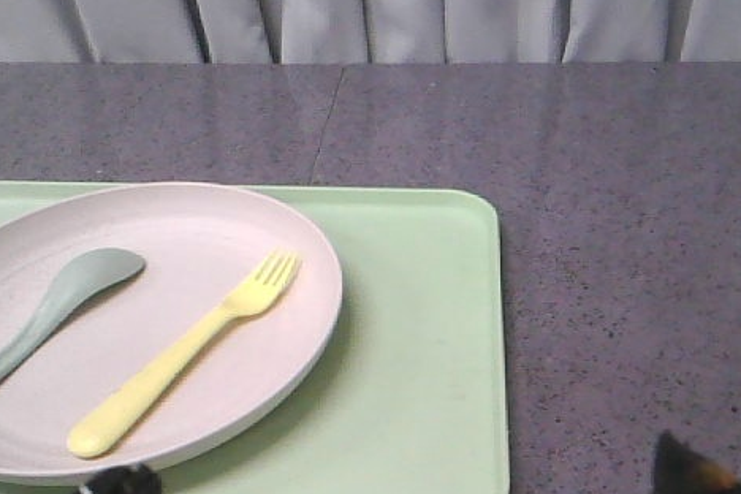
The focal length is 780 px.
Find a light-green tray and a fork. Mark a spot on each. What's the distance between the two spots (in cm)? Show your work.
Light-green tray: at (383, 456), depth: about 35.0 cm
Fork: at (102, 428), depth: about 35.9 cm
Gap in the image plane: about 13.0 cm
Depth gap = 35.9 - 35.0 = 0.9 cm
Total distance = sqrt(gap in the image plane^2 + depth gap^2) = sqrt(13.0^2 + 0.9^2) = 13.0 cm
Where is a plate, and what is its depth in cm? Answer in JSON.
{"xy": [201, 235], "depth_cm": 47.8}
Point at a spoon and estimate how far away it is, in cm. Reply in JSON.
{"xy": [92, 273], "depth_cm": 43.9}
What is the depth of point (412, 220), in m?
0.498
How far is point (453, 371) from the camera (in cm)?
39.1
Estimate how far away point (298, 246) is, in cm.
44.7
